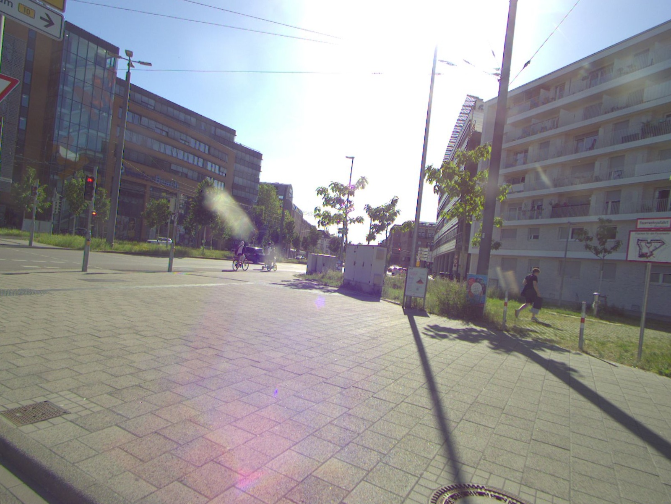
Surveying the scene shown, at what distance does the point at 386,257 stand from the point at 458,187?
382 cm

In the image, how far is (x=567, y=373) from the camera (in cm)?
632

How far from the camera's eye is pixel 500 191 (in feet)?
46.6

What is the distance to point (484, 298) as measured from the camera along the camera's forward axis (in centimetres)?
1186

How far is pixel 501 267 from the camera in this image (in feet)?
151

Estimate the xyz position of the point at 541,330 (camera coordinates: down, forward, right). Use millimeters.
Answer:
(2031, 11281, 5524)

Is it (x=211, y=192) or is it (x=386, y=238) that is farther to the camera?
(x=211, y=192)

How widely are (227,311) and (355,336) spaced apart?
2.91m

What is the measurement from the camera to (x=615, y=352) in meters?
8.88

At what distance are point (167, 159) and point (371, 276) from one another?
2896 inches

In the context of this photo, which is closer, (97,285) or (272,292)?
(97,285)

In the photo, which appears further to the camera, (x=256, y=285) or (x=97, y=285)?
(x=256, y=285)

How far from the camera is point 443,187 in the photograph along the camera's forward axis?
15156 mm

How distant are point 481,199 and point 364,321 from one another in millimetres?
7804

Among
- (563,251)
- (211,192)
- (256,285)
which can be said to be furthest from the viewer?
(563,251)

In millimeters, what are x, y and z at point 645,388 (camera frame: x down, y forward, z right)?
(1836, 5893, 4327)

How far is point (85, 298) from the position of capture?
8.32 m

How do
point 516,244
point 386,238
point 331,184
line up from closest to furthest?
1. point 331,184
2. point 386,238
3. point 516,244

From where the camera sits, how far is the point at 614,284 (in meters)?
34.4

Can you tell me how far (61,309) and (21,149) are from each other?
66.8m

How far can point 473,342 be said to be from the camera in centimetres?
813

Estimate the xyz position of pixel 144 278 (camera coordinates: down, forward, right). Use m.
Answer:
(0.87, 13.98, -6.57)

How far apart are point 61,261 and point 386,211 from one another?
72.2 ft
